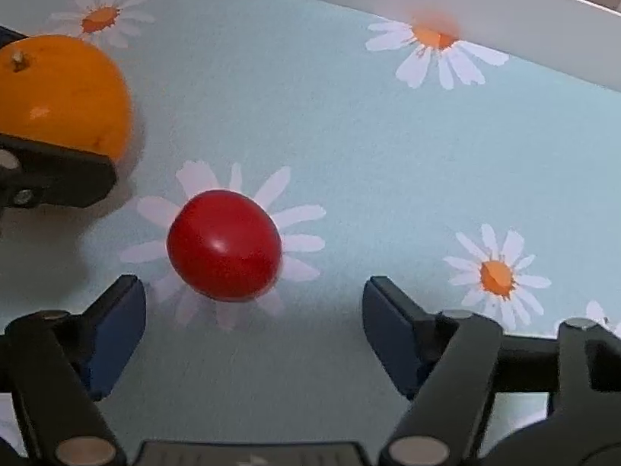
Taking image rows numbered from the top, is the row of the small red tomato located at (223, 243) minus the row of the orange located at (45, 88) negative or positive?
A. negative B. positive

B.

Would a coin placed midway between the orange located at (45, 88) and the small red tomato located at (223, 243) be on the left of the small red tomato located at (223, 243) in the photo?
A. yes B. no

A.

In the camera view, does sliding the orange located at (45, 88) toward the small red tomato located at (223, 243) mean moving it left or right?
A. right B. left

A.

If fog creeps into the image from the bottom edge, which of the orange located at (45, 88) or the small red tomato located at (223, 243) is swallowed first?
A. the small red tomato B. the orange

A.

